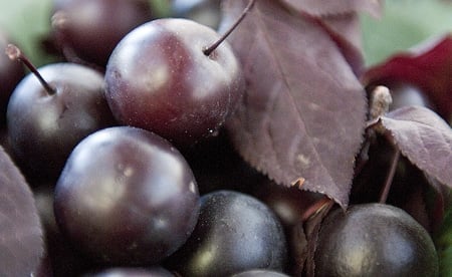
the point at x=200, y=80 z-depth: 20.3 centimeters
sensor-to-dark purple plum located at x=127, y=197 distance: 19.0 centimeters
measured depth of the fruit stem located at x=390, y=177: 22.3 centimeters
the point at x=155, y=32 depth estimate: 20.7 centimeters
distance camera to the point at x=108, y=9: 23.5 centimeters
